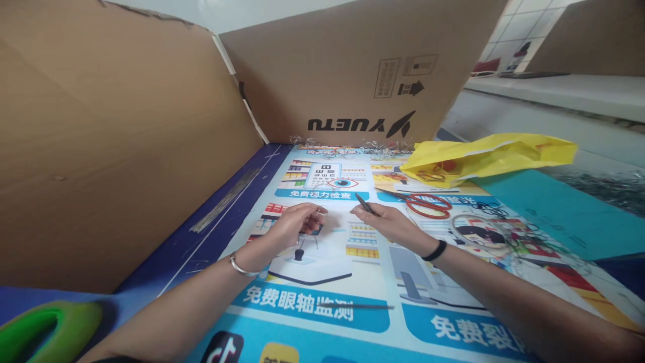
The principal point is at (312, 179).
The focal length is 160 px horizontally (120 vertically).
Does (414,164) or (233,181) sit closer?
(414,164)

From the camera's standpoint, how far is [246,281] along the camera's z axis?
23.3 cm

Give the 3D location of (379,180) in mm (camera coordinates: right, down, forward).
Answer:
(188, 3, 450)

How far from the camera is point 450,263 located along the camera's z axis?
0.687 ft

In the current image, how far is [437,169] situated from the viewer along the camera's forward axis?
0.45m

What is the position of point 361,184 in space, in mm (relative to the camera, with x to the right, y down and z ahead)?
(136, 17, 444)

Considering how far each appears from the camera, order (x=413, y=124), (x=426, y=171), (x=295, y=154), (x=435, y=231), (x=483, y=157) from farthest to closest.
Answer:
(x=295, y=154)
(x=413, y=124)
(x=426, y=171)
(x=483, y=157)
(x=435, y=231)

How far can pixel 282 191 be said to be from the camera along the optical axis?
0.45 m

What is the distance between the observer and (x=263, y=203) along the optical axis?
1.357 feet

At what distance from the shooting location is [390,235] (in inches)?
9.42

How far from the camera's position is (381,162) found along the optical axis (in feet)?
1.74

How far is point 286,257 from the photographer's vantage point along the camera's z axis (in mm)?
290

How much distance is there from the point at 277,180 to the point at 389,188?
1.066ft

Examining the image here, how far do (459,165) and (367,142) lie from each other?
266mm

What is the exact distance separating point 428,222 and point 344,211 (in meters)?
0.17

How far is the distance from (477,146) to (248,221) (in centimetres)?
57.6

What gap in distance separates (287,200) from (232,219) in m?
0.14

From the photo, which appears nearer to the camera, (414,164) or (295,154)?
(414,164)

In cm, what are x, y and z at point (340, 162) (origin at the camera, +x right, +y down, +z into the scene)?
(9.5, -7.9, 54.9)

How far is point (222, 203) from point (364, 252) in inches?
14.84

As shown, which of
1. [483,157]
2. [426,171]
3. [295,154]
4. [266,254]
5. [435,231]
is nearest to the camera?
[266,254]

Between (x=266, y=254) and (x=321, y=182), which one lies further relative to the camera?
(x=321, y=182)

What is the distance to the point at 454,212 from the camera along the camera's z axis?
334 millimetres
